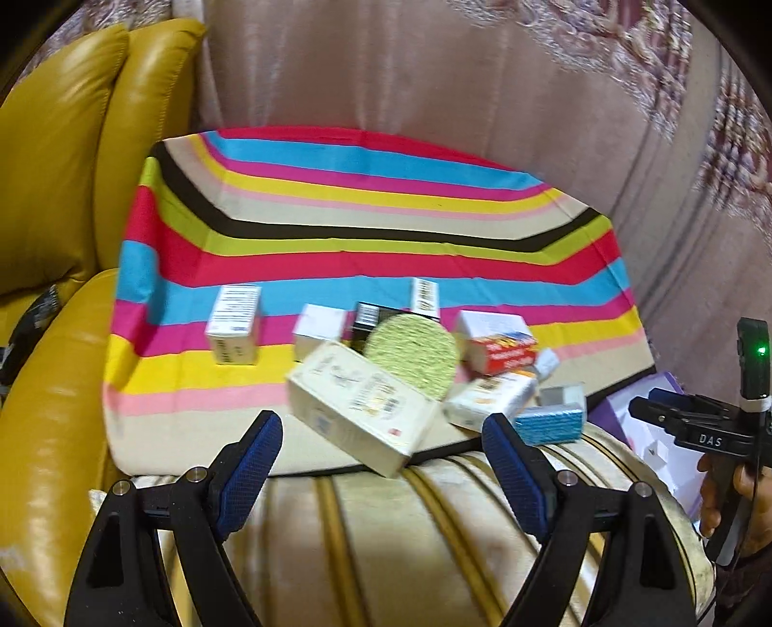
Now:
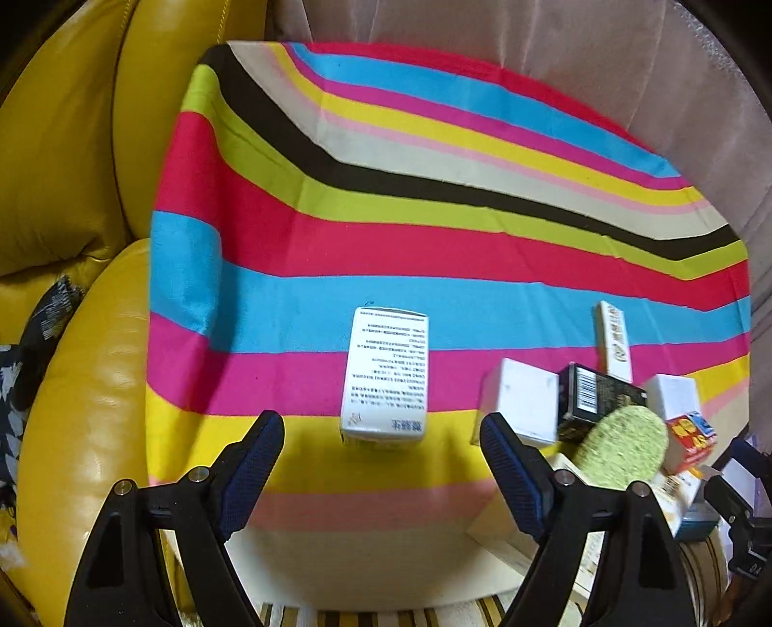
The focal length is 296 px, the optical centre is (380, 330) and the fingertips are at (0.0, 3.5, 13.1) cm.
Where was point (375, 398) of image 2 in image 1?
[225, 319]
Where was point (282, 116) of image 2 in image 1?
[195, 190]
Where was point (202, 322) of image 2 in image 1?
[146, 297]
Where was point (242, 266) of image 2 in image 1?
[170, 280]
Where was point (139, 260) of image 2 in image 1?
[106, 279]
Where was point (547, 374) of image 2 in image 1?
[337, 310]
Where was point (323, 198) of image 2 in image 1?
[220, 243]
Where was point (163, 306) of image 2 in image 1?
[125, 291]
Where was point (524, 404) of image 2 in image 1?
[318, 324]
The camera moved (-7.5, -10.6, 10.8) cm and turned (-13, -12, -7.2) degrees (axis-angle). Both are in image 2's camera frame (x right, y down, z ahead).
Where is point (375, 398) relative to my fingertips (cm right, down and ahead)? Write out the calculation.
In image 1: (225, 319)
Lens distortion: large, but it mostly cancels out here
Without the rotation = (225, 319) rotated by (13, 12, 7.2) degrees = (299, 239)
Parallax in y = 239 − 398 = -159 px
Pixels from centre = 239 − 330 = -91 px
Depth = (focal length × move down − pixels from centre × move ahead) ÷ parallax = (296 × (-10.6) − (-91) × 10.8) ÷ (-159) = (-3137.6 − (-982.8)) ÷ (-159) = -2154.8 ÷ (-159) = 13.6 cm
Right of the camera = (x − centre x) × depth ÷ focal length = (375 − 380) × 13.6 ÷ 296 = -0.2 cm
Down from the camera = (y − centre y) × depth ÷ focal length = (398 − 330) × 13.6 ÷ 296 = 3.1 cm
Offset = (right, down, depth) − fingertips = (-0.2, 3.1, 13.6) − (0.0, 3.5, 13.1) = (-0.2, -0.4, 0.5) cm
Between the fingers? maybe
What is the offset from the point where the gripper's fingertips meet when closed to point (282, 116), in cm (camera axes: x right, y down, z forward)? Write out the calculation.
In image 1: (195, 190)
Lens distortion: too large to triangulate
Estimated depth ≈ 20.6 cm
Right of the camera ≈ -9.0 cm
Down from the camera ≈ -19.5 cm
Offset = (right, down, depth) − fingertips = (-9.0, -19.5, 20.6) − (0.0, 3.5, 13.1) = (-9.0, -23.0, 7.5) cm
Between the fingers? no
